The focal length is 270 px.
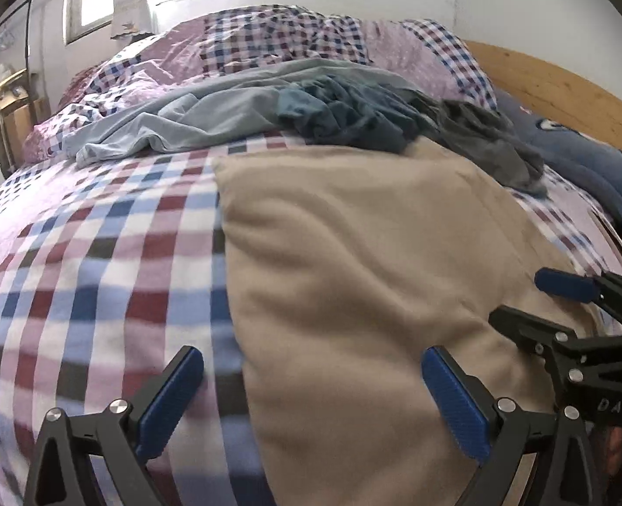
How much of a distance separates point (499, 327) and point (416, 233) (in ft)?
0.244

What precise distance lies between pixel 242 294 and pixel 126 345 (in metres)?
0.069

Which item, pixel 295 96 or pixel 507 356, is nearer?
pixel 507 356

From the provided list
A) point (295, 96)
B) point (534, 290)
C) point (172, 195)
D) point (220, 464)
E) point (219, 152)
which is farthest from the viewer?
point (295, 96)

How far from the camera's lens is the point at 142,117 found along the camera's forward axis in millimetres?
368

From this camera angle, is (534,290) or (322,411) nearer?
(322,411)

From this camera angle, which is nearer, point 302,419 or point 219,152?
point 302,419

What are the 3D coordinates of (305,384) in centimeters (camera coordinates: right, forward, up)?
(-0.2, 9.5, -5.1)

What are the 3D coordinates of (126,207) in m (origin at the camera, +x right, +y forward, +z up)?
(-0.154, 0.185, 0.041)

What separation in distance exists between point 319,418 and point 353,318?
0.148 ft

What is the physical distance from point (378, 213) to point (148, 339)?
0.479ft

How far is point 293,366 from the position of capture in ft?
0.327

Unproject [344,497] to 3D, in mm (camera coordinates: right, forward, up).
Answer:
(13, 71, -93)

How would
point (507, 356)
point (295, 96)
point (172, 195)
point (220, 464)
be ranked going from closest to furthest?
1. point (220, 464)
2. point (507, 356)
3. point (172, 195)
4. point (295, 96)

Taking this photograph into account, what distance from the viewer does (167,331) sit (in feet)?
0.385

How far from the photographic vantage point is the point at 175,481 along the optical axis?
72 mm

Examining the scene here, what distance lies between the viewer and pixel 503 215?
19.7cm

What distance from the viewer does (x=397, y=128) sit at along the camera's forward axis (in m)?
0.323

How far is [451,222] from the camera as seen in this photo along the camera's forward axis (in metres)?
0.166

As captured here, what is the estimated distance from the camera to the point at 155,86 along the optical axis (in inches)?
20.86

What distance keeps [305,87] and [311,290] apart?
358 mm

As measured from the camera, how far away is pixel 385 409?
0.090 metres

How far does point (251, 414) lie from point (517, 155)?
0.471 metres
